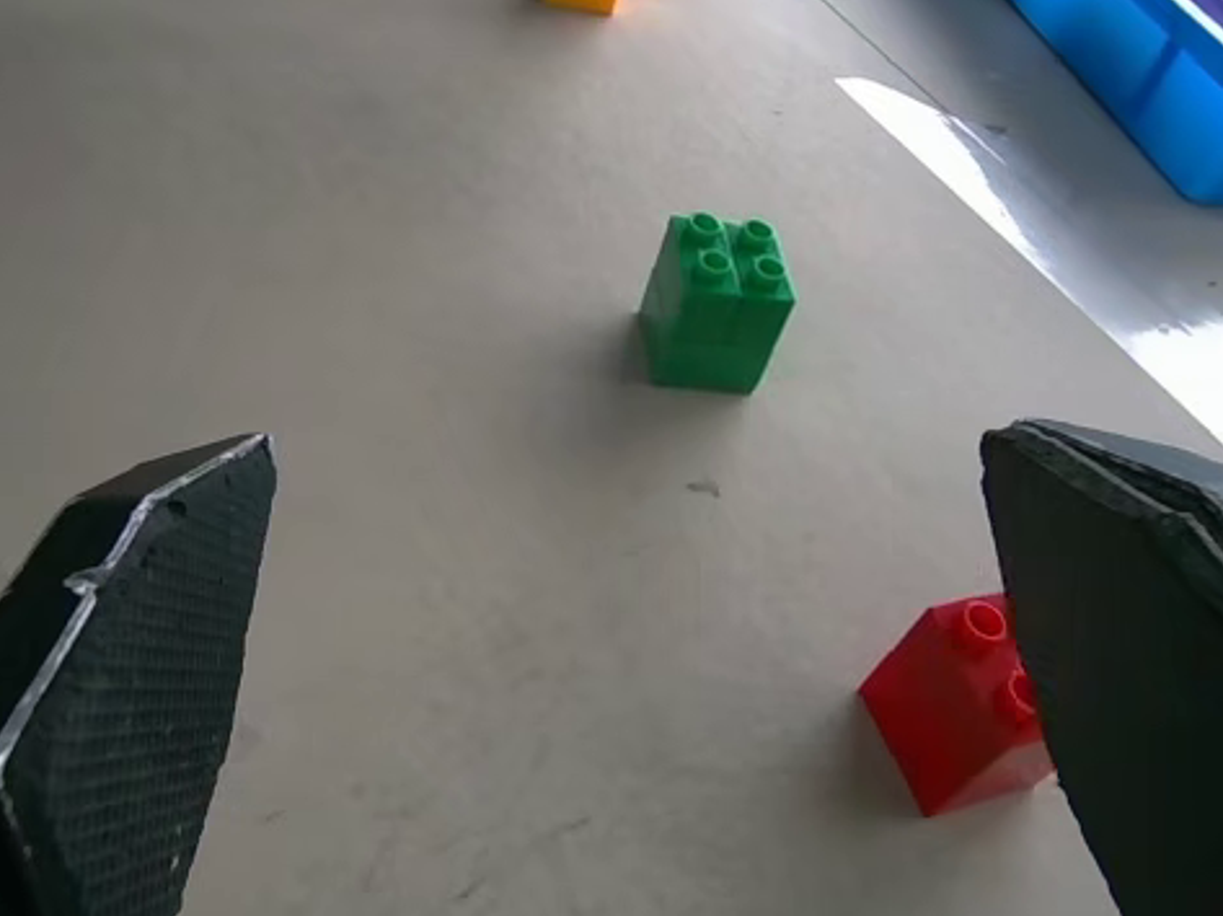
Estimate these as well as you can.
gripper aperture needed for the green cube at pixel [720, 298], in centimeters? 4.0
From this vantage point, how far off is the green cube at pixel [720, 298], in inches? 10.5
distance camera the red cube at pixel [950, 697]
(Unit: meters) 0.204
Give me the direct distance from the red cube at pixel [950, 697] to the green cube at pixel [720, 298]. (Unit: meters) 0.110
